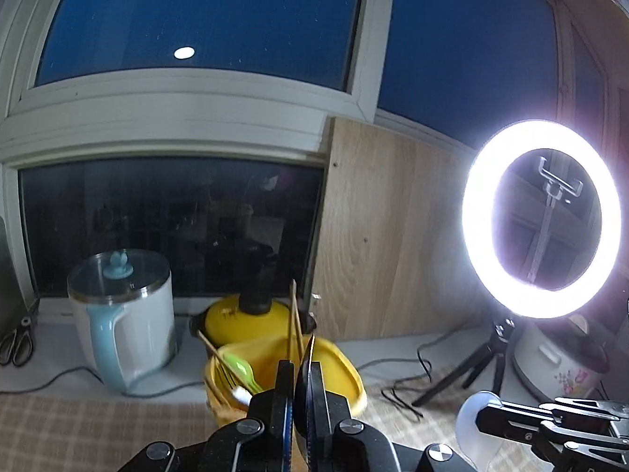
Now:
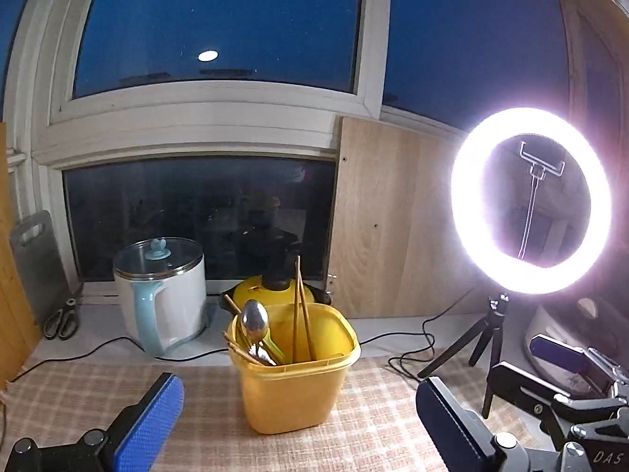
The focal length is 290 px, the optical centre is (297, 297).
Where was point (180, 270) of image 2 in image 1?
[144, 292]
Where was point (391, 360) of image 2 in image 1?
[384, 389]
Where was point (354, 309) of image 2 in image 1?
[339, 331]
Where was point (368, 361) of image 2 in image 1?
hidden
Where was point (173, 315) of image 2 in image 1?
[137, 343]
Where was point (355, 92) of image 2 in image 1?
[349, 91]
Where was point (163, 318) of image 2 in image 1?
[125, 348]
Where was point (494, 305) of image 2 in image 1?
[500, 331]
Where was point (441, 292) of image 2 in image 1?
[429, 310]
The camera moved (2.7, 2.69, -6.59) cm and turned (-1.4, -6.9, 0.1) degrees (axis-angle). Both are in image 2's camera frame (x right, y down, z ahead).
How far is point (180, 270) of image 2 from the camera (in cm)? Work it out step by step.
Match in image 1: (144, 292)
Lens distortion: too large to triangulate
Depth ~ 43.1 cm
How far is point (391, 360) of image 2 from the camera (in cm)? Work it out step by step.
Match in image 1: (384, 389)
Lens distortion: too large to triangulate
Depth ~ 51.3 cm
